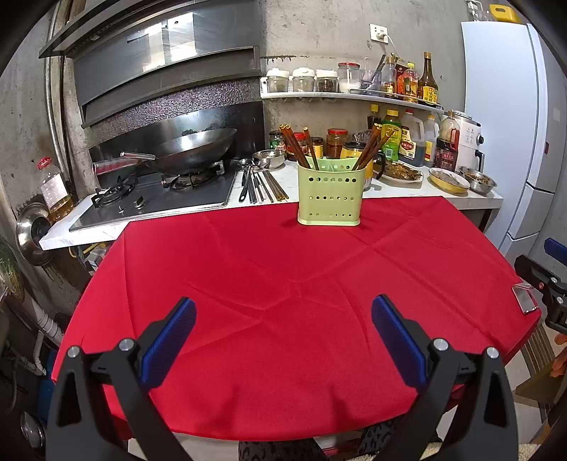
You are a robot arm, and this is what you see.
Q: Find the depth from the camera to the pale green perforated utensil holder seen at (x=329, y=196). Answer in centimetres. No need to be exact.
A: Around 43 centimetres.
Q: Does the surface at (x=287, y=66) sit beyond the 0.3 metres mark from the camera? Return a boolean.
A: True
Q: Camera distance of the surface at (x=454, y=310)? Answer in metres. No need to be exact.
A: Around 0.26 metres.
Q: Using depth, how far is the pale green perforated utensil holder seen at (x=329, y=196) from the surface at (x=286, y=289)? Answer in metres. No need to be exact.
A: Around 0.21 metres.
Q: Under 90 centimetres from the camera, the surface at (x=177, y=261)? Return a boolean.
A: True
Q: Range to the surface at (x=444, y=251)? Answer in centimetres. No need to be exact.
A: Around 38 centimetres.
